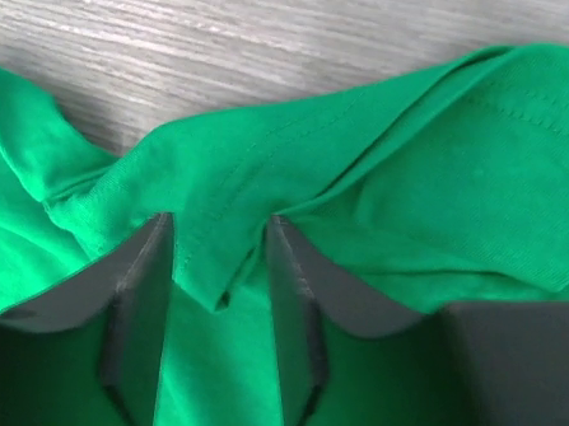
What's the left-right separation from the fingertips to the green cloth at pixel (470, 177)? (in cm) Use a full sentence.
In the left-right direction, the green cloth is displaced from the claw by 7.5 cm right.
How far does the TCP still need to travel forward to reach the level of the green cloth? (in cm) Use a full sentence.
In the gripper's forward direction, the gap from the tips to the green cloth measures 1.0 cm.
